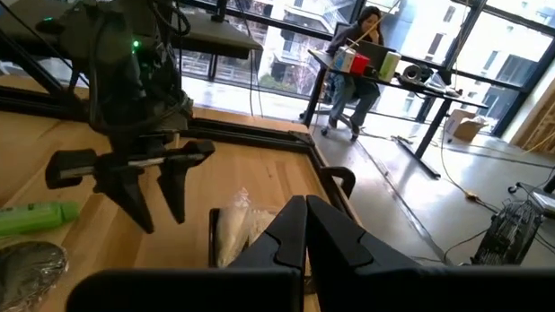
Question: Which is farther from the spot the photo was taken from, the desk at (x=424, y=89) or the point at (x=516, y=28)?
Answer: The point at (x=516, y=28)

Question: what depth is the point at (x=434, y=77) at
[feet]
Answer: ~9.1ft

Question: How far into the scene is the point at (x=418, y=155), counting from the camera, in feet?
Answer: ~10.6ft

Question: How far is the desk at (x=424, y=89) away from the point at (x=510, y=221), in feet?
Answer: ~4.6ft

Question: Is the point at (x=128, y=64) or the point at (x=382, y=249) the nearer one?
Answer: The point at (x=382, y=249)

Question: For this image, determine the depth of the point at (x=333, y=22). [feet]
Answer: ~11.0ft

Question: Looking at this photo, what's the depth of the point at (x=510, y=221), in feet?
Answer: ~4.9ft

